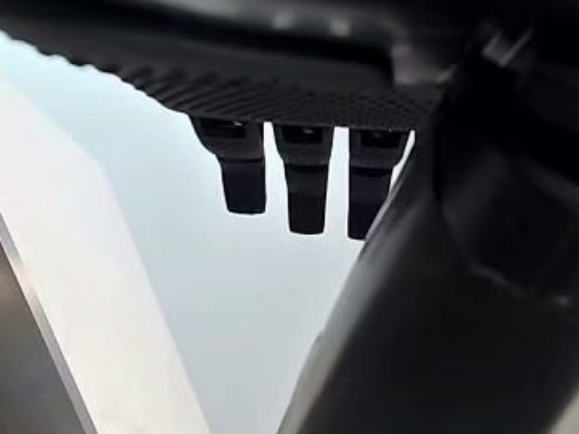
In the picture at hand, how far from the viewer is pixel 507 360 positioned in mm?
58

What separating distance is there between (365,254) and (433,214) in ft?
0.05

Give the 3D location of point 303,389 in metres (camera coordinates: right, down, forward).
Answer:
(0.002, 0.030, 0.084)

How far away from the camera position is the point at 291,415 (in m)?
0.09

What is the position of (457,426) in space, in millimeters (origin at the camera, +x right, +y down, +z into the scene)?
(23, 30, 65)

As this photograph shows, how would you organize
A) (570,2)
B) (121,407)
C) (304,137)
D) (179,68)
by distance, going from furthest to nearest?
(121,407) → (304,137) → (179,68) → (570,2)

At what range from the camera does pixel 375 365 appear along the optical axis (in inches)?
2.62

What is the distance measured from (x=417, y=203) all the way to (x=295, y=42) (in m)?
0.02

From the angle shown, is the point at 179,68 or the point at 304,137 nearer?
the point at 179,68

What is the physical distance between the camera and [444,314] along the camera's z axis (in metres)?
0.06

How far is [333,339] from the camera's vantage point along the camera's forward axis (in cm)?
7.5

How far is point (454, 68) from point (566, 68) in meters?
0.01

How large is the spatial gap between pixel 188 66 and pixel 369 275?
0.04 meters

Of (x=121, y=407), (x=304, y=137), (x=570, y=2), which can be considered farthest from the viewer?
(x=121, y=407)

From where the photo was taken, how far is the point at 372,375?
0.07 meters

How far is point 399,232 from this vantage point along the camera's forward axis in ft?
0.21

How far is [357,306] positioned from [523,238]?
26 millimetres

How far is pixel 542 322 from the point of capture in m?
0.06

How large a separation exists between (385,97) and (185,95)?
0.03 metres

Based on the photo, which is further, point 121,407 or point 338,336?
point 121,407

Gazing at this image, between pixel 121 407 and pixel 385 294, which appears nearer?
pixel 385 294

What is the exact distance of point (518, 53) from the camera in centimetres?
5.2

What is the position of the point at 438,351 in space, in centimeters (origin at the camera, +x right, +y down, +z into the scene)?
(1.9, 1.8, 6.1)
